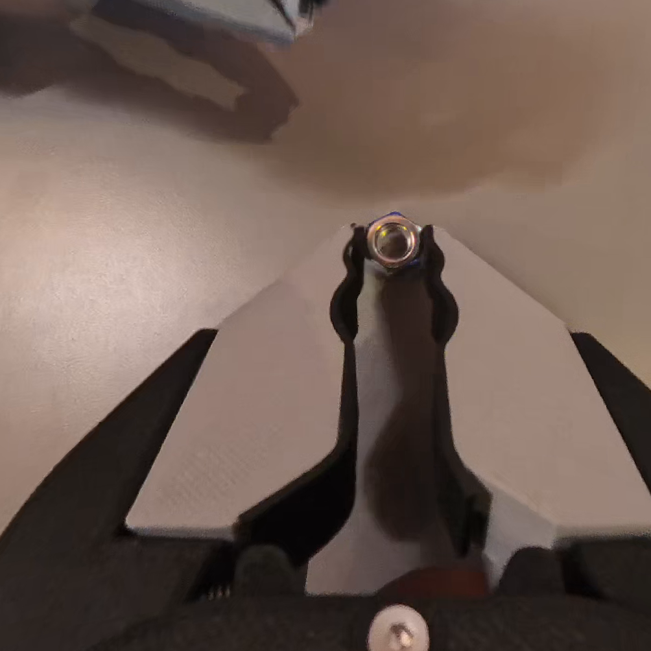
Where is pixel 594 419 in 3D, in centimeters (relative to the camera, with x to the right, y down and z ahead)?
(4.0, 1.4, 7.4)

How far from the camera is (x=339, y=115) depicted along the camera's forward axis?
0.170 metres

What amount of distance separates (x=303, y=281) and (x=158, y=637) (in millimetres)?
68

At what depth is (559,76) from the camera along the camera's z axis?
6.08 inches

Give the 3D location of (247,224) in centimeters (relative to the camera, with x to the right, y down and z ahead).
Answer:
(-2.4, -3.4, 17.1)

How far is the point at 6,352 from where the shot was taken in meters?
0.182

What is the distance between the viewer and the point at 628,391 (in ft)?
0.255

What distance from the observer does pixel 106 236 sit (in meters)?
0.181

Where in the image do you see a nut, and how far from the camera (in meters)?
[391, 242], 0.148 meters

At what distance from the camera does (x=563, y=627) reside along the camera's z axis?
0.051 metres

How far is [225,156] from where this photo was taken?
6.94 inches

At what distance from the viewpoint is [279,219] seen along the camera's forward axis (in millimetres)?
169
